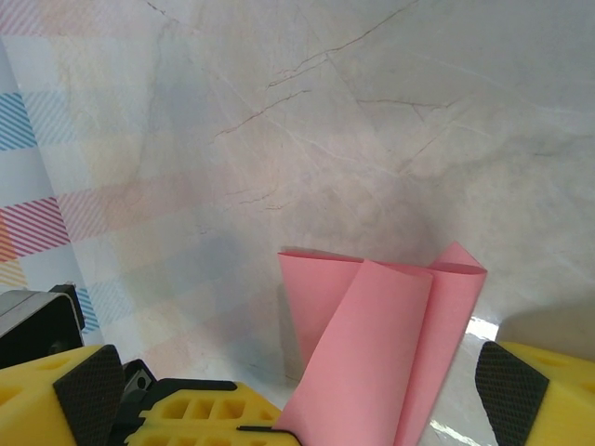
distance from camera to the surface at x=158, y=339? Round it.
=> 0.35 m
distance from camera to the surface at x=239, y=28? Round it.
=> 0.13 m
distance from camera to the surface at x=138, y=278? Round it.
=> 0.34 m
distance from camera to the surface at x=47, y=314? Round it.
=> 0.13 m
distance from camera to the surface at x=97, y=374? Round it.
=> 0.08 m
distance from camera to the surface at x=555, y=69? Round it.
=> 0.07 m
